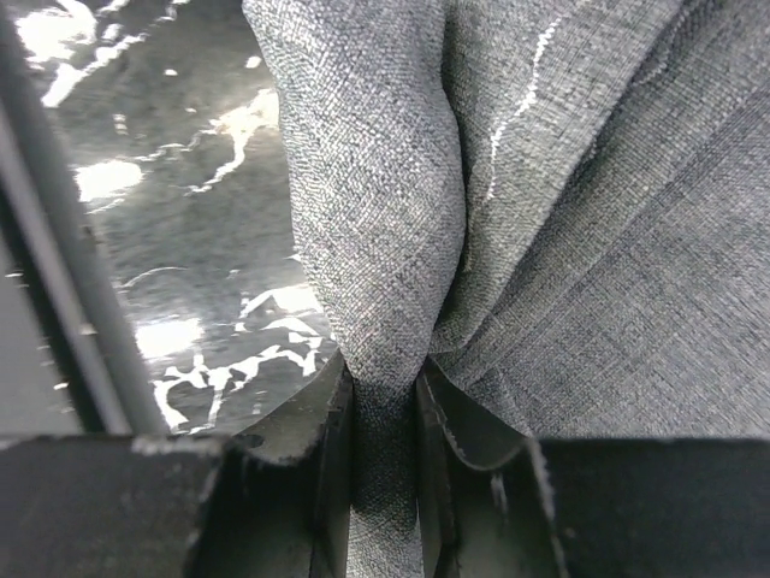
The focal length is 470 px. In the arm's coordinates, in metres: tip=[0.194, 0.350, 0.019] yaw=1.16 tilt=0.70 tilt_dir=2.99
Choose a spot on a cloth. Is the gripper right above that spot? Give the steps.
Cloth: at (527, 180)
Where the gripper would land: (384, 355)
Gap right in the picture ~ 0.040 m
Gap up in the picture ~ 0.052 m
Picture right, in the arm's axes = (cos(yaw), sin(yaw)) = (cos(1.16), sin(1.16)) = (0.399, 0.917)
Picture up, in the arm's axes = (-sin(yaw), cos(yaw)) = (-0.917, 0.399)
Move = gap right * picture right + gap up * picture up = 0.040 * (0.399, 0.917) + 0.052 * (-0.917, 0.399) = (-0.032, 0.057) m
Target = tip + move = (0.194, 0.350) + (-0.032, 0.057) = (0.162, 0.407) m
Distance to move = sqrt((-0.032)**2 + 0.057**2) = 0.065 m
Lined up (within 0.02 m)? 0.065 >= 0.02, so no
